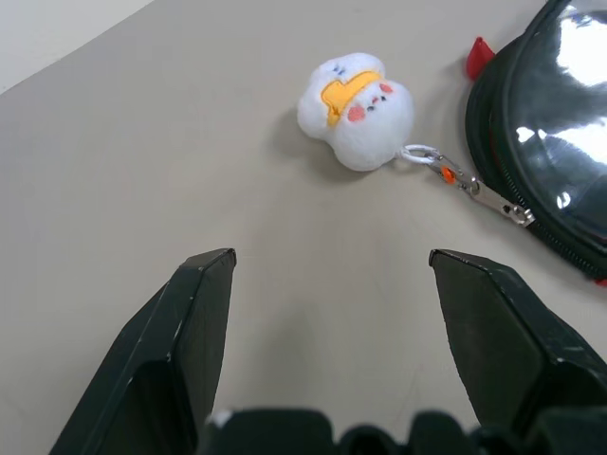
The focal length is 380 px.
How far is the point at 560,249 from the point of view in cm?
16.0

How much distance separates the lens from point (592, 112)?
0.178m

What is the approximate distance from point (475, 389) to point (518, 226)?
0.118 m

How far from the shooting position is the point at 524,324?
2.51 inches

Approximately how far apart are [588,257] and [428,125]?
0.328 feet

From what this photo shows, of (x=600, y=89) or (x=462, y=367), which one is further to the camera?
(x=600, y=89)

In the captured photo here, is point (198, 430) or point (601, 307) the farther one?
point (601, 307)

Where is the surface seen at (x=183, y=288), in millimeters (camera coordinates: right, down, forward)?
(-23, 11, 71)

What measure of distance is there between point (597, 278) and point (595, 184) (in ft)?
0.139

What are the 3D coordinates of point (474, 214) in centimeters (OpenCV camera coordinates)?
(8.1, -0.7, 17.7)

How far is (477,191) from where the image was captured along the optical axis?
18.0 cm

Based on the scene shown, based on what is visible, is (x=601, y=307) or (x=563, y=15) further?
(x=563, y=15)

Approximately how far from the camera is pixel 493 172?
0.578ft

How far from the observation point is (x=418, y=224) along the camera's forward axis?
0.178 m

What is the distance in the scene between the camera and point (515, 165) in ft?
0.563

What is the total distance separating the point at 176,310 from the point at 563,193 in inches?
6.75

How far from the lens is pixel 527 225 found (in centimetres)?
16.7

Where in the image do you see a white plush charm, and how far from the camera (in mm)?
(356,109), 180 mm
